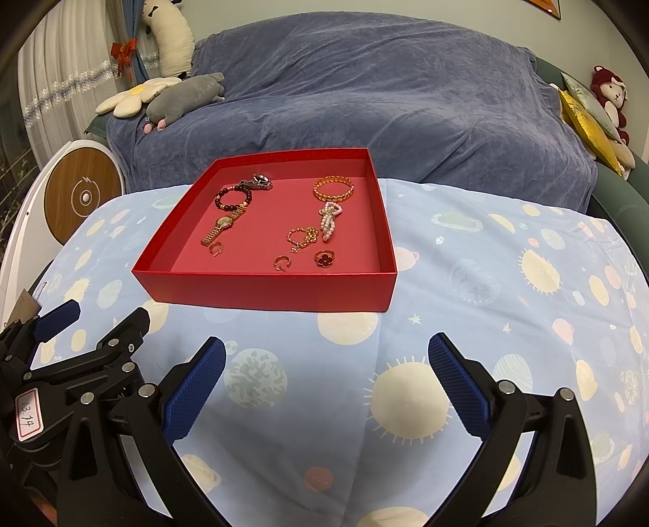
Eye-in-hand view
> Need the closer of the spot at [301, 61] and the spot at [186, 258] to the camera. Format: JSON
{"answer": "spot at [186, 258]"}
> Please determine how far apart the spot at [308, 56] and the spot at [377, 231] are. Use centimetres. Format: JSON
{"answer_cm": 111.2}
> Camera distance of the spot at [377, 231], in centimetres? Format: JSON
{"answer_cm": 25.1}
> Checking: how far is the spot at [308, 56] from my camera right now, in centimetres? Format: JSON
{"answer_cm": 85.6}
